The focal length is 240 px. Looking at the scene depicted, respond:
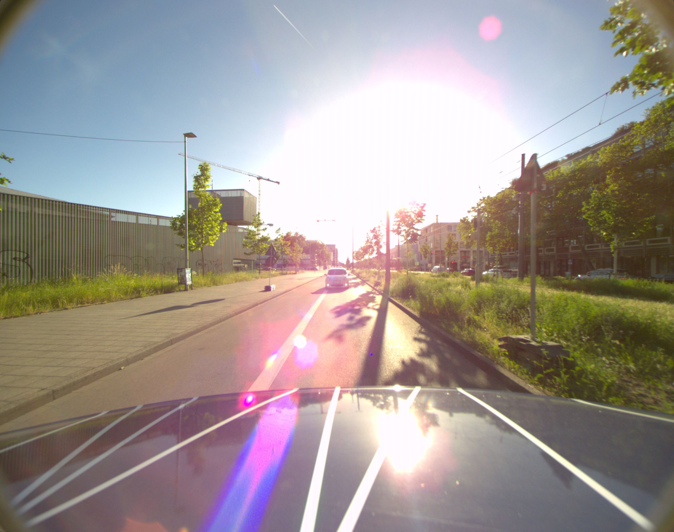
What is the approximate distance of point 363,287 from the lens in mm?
18437

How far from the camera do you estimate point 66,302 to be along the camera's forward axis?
8.03 m

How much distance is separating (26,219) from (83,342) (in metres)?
14.8

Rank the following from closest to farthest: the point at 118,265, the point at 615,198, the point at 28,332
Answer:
the point at 28,332, the point at 615,198, the point at 118,265

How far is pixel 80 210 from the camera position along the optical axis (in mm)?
15456

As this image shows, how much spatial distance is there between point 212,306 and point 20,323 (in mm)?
4731

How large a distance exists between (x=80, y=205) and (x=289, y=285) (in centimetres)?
1450

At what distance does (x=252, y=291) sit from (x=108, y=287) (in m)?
6.46

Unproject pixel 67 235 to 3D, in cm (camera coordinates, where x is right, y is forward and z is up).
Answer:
(-1699, 1487, 210)

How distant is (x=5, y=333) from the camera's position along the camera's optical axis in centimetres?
554

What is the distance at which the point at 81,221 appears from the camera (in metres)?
15.5

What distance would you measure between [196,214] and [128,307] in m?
10.2

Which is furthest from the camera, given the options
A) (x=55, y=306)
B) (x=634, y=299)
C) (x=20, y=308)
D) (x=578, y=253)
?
(x=578, y=253)

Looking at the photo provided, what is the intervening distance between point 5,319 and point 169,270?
17.8 metres

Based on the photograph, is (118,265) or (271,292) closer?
(271,292)

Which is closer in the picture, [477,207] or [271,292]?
[271,292]

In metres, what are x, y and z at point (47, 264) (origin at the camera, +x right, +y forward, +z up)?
(-17.04, 13.89, 0.27)

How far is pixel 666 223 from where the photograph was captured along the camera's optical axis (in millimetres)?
26077

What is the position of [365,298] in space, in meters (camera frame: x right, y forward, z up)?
(1.42, 12.35, -1.54)

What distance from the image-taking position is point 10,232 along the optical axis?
1242 cm

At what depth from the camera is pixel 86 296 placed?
8.60 m

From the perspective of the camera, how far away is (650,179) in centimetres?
2472

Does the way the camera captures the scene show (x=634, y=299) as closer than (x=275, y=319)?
No
